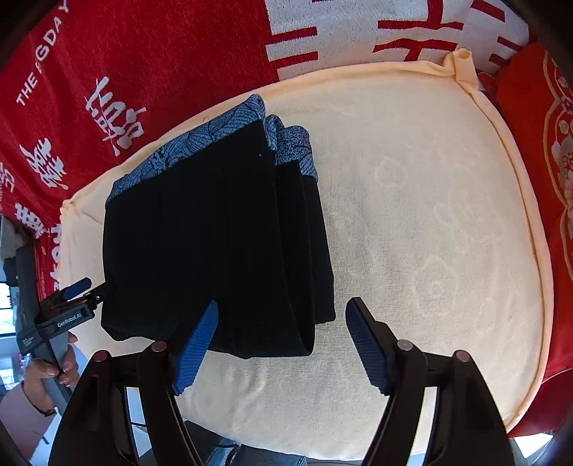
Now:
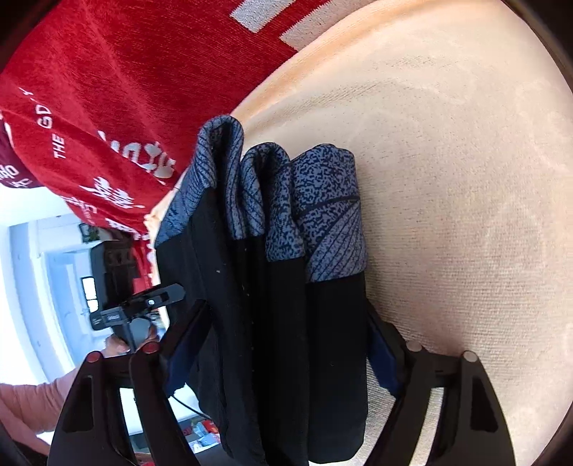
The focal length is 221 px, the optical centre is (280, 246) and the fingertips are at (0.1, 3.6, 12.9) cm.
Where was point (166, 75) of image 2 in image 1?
[201, 59]
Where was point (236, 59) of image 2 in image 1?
[245, 70]
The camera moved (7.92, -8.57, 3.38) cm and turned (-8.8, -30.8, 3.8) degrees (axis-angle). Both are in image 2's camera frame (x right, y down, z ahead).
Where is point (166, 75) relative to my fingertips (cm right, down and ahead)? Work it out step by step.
In image 1: (201, 59)
Lens distortion: large, but it mostly cancels out here
Corrected for the turn = (201, 59) rotated by (8.8, 30.8, -3.8) degrees = (307, 9)
Disparity in x = 307 - 166 = 141 px
Pixels from centre = 307 - 280 = 27 px
Depth = (focal length * move right - pixels from centre * move ahead) / disparity = (221 * 7.92 - 27 * 3.38) / 141 = (1750.32 - 91.26) / 141 = 1659.06 / 141 = 11.8 cm
Right of the camera ≈ -9.1 cm
Down from the camera ≈ -13.7 cm
From the fingertips = (right, down, depth) - fingertips = (-9.1, -13.7, 11.8) - (0.1, 3.6, 12.9) = (-9.2, -17.3, -1.1) cm
Would closing now pinch that exact spot? no
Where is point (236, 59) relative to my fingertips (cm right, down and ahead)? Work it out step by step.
In image 1: (245, 70)
Lens distortion: large, but it mostly cancels out here
Corrected for the turn = (245, 70) rotated by (8.8, 30.8, -3.8) degrees = (357, -6)
Disparity in x = 357 - 236 = 121 px
Pixels from centre = 357 - 280 = 77 px
Depth = (focal length * move right - pixels from centre * move ahead) / disparity = (221 * 7.92 - 77 * 3.38) / 121 = (1750.32 - 260.26) / 121 = 1490.06 / 121 = 12.3 cm
Right of the camera ≈ -3.4 cm
Down from the camera ≈ -14.6 cm
From the fingertips = (right, down, depth) - fingertips = (-3.4, -14.6, 12.3) - (0.1, 3.6, 12.9) = (-3.5, -18.2, -0.6) cm
Would closing now pinch that exact spot? no
